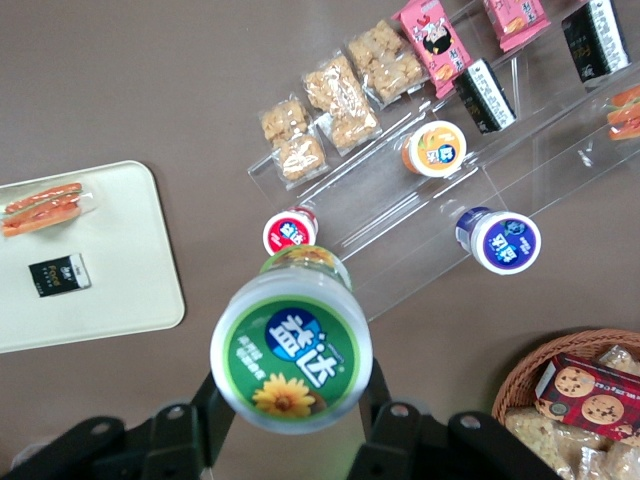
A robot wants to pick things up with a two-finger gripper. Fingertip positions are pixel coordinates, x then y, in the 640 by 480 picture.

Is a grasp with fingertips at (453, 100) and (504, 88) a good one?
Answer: Yes

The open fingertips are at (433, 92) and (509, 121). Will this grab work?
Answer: No

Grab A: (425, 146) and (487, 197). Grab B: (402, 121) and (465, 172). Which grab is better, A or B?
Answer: B

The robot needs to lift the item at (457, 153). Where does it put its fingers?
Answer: [[423, 116], [441, 185]]

